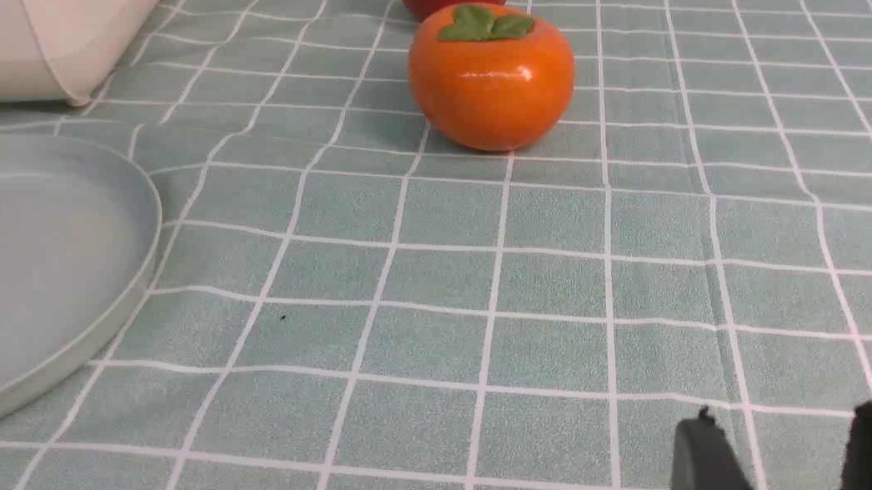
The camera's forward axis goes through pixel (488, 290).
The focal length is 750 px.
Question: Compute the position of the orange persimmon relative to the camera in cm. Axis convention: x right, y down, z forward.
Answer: (0.2, -10.7, 35.8)

